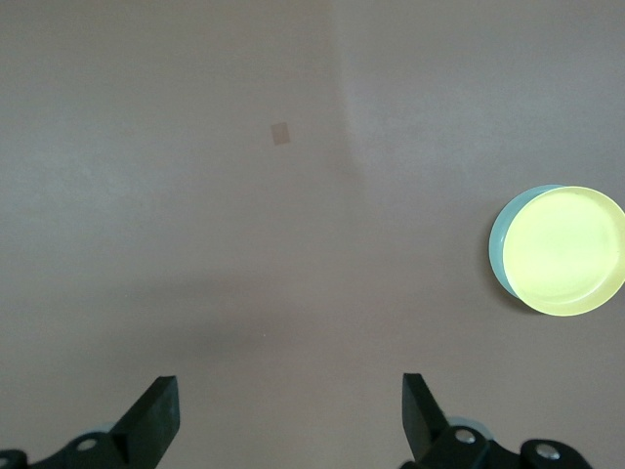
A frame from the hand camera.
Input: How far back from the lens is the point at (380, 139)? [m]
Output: 0.545 m from the camera.
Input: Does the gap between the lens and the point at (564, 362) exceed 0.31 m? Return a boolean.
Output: True
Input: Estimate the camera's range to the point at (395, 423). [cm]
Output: I'd estimate 59.2 cm.
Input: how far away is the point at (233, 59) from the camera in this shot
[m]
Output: It's roughly 0.535 m from the lens.
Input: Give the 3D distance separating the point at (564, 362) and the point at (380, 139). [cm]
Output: About 44.5 cm.
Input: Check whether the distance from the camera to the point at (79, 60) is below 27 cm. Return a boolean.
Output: False
